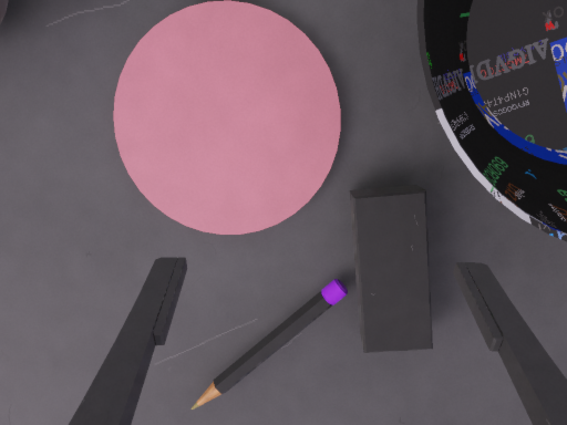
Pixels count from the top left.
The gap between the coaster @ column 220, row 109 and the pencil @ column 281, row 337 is 0.03 meters.
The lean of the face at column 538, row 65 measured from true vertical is 90 degrees.
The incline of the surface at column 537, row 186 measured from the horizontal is 59 degrees.
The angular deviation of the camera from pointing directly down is 11 degrees.
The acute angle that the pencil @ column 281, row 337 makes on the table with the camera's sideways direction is 42 degrees.
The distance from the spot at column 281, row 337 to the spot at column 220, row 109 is 0.10 meters.
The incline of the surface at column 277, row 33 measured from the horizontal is 0 degrees.
